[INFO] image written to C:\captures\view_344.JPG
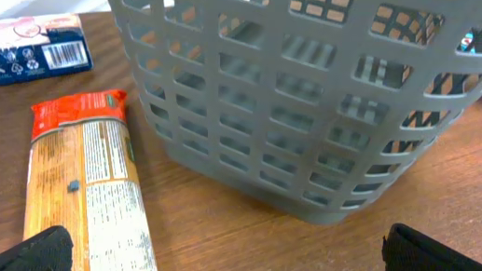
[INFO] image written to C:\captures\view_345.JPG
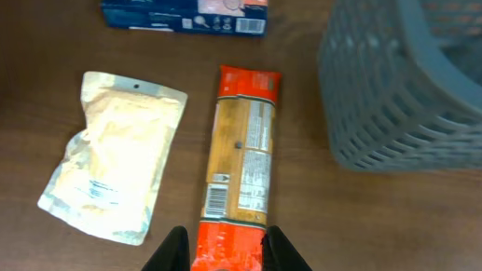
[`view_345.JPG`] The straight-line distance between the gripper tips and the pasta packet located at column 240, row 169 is 31.3 centimeters.
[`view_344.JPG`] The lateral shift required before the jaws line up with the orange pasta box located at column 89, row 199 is 11.4 centimeters to the left.
